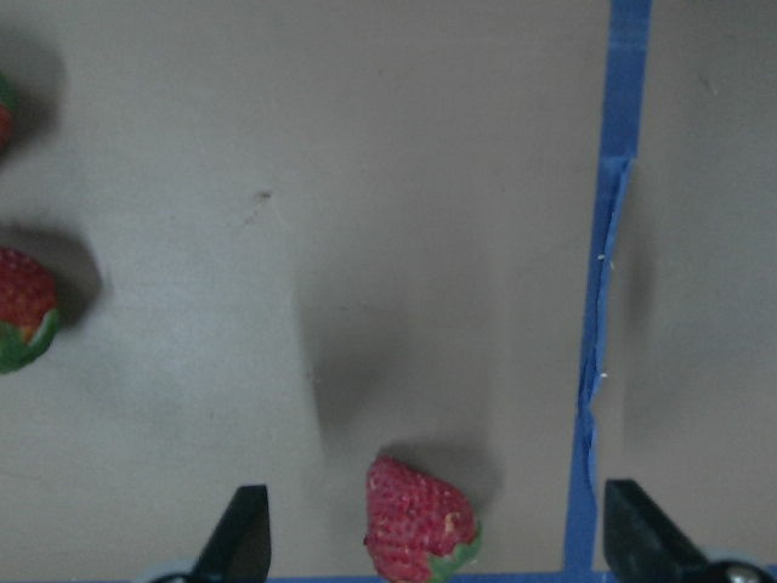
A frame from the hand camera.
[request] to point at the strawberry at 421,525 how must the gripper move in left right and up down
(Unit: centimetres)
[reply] Left 0.4 cm; down 0.4 cm
